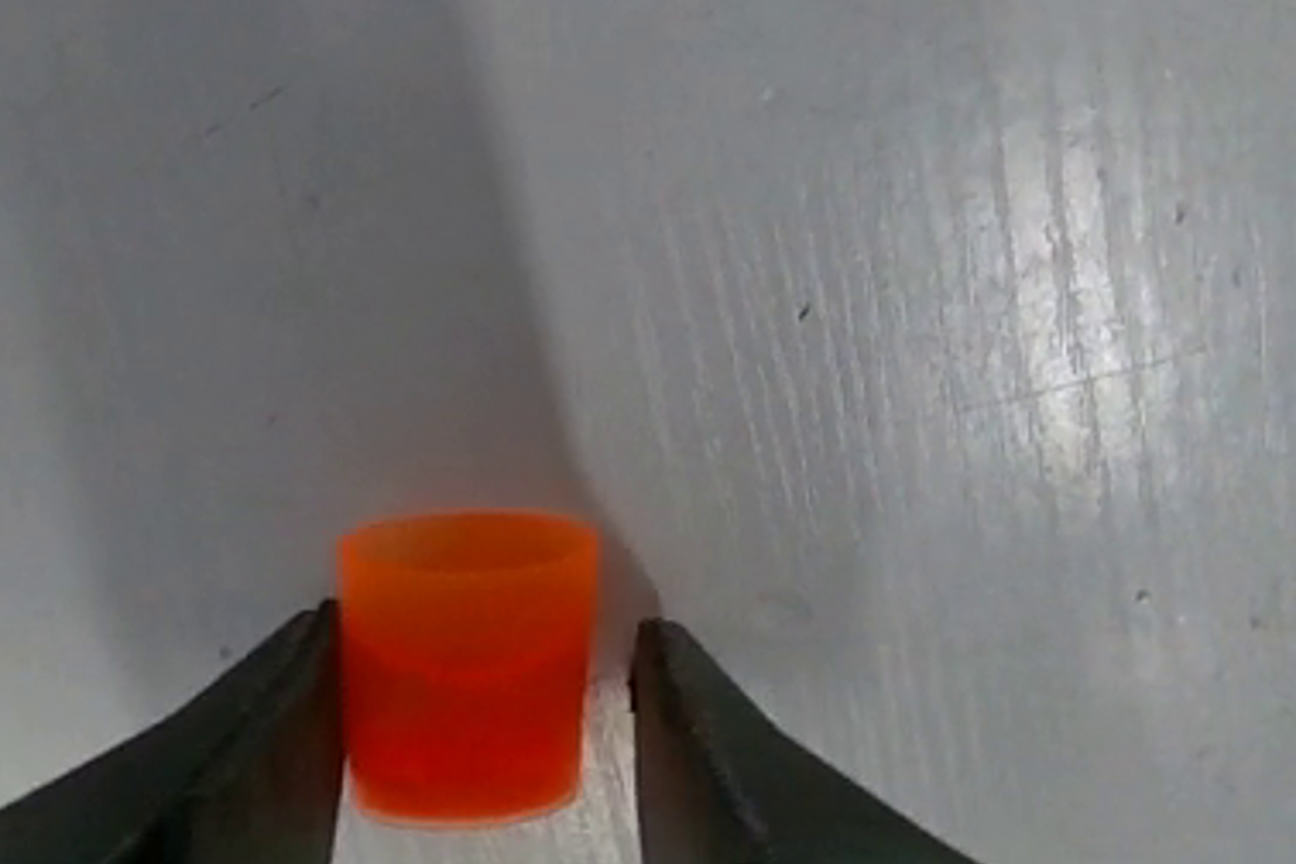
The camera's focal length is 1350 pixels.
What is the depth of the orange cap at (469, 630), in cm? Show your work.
True span ≈ 3.3 cm
Endpoints: (469, 512), (469, 821)
Apparent span = 821 - 512 = 309 px
Distance from the camera = focal length * true span / apparent span = 1350 * 3.3 / 309 = 14.4 cm
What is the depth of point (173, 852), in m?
0.082
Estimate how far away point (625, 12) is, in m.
0.128
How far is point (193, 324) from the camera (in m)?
0.139
